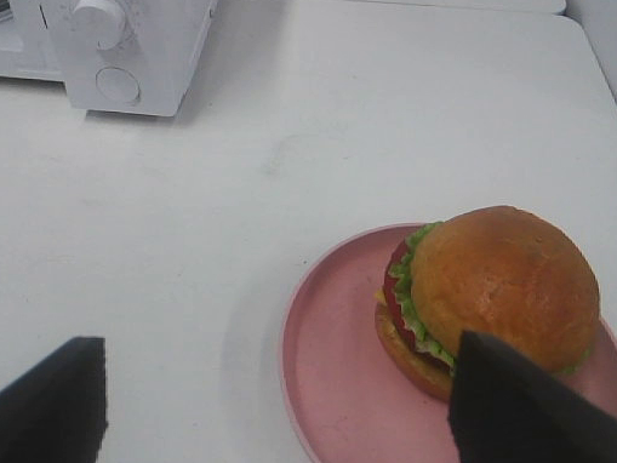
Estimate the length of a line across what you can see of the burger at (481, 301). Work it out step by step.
Actual size ≈ 12.5 cm
Edge pixels: (376, 324), (594, 277)
Size in pixels = √((594 - 376)² + (324 - 277)²) = 223 px
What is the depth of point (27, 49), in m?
0.485
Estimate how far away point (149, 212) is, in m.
0.471
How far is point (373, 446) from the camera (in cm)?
35.0
